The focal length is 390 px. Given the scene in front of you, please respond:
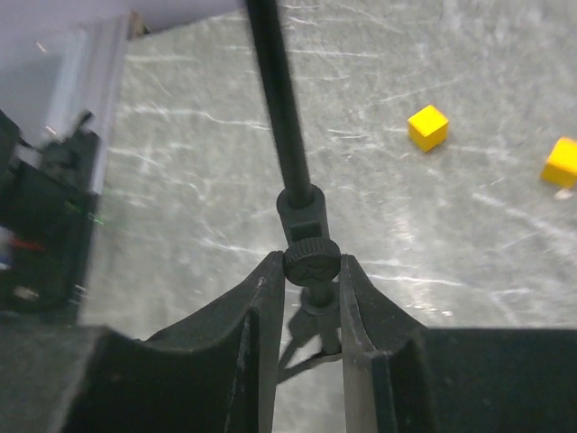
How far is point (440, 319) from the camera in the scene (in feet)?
0.931

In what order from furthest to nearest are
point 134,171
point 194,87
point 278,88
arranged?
1. point 194,87
2. point 134,171
3. point 278,88

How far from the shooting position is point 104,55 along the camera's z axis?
1.748 ft

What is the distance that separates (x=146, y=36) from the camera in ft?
1.744

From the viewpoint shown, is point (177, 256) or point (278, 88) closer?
point (278, 88)

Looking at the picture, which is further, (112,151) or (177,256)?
(112,151)

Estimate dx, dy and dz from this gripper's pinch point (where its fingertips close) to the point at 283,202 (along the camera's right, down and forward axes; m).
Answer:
(-0.011, -0.023, 0.003)

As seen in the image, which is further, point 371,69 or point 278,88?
point 371,69

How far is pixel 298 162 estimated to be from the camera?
0.134m

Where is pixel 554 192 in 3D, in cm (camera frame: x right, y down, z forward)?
(21.4, -1.9, 29.4)

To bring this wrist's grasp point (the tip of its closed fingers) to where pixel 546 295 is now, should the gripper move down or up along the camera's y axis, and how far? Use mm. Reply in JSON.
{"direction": "down", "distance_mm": 40}

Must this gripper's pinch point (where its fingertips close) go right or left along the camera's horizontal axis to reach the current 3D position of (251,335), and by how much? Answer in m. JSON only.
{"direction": "left", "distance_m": 0.017}

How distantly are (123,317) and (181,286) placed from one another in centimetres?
5.9

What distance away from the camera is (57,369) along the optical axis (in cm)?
3.4

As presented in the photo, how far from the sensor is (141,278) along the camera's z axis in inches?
14.84

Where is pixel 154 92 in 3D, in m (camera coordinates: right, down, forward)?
(-0.158, -0.147, 0.480)

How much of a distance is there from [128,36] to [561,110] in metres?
0.526

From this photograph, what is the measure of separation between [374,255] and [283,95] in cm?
22.9

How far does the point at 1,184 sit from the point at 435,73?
395 millimetres

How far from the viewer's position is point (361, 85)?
0.395m

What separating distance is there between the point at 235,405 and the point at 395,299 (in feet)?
0.813

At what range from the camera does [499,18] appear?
379 millimetres

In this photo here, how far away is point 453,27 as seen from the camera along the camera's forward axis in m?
0.392

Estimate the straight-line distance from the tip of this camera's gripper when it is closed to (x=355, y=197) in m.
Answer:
0.206

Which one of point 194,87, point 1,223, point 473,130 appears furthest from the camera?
point 194,87

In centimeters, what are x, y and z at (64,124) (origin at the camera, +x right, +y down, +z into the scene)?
(-26.8, -11.0, 49.5)

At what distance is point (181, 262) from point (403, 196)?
21.0 cm
